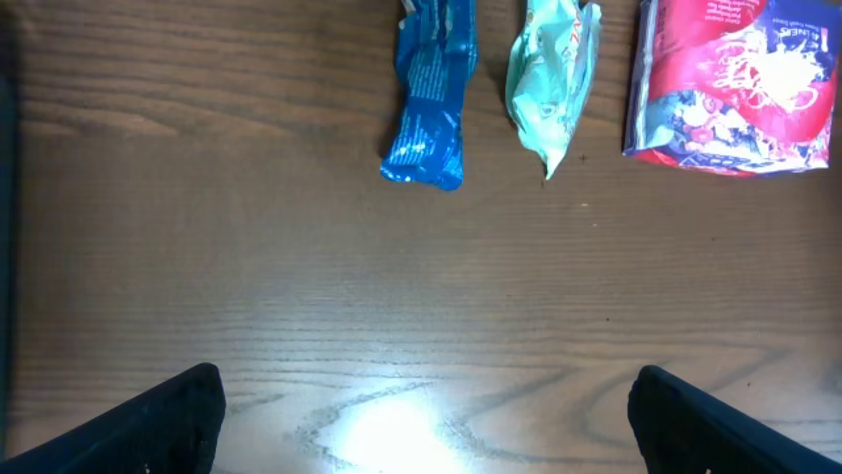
distance from camera to the mint-green packet seen at (557, 44) - 27.8 centimetres
required lateral move for the mint-green packet seen at (557, 44) - Right
Vertical gripper aim correction toward the blue snack packet seen at (437, 37) (wrist cam) - Up
the blue snack packet seen at (437, 37) distance from viewpoint - 27.6 centimetres
the blue snack packet seen at (437, 37) horizontal offset from tool tip - Right: 0.8 centimetres
